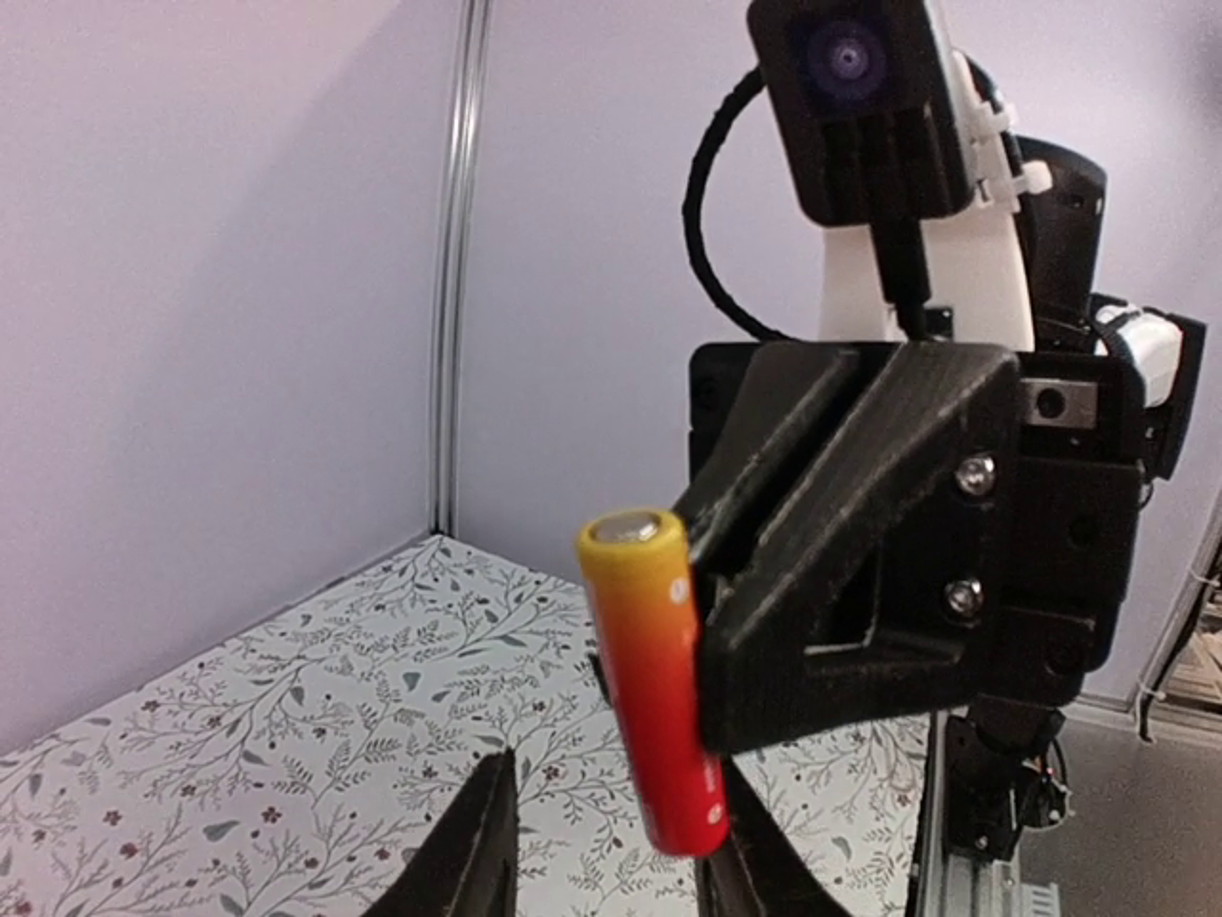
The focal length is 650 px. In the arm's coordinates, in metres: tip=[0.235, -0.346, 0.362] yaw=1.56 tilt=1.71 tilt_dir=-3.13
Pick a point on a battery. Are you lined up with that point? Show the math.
Battery: at (634, 558)
Spot straight below the gripper: (607, 779)
Gap right in the picture ~ -0.004 m
Gap up in the picture ~ -0.023 m (as if seen from straight overhead; perspective puts the point's pixel above the landing spot)
Picture right, in the arm's axes = (cos(yaw), sin(yaw)) = (cos(1.56), sin(1.56)) = (0.011, 1.000)
Picture up, in the arm's axes = (-sin(yaw), cos(yaw)) = (-1.000, 0.011)
Move = gap right * picture right + gap up * picture up = -0.004 * (0.011, 1.000) + (-0.023) * (-1.000, 0.011) = (0.023, -0.004) m
Target = tip + move = (0.235, -0.346) + (0.023, -0.004) = (0.258, -0.350) m
Distance to move = sqrt(0.023**2 + (-0.004)**2) = 0.023 m
Lined up (within 0.02 m)? 0.023 >= 0.02, so no
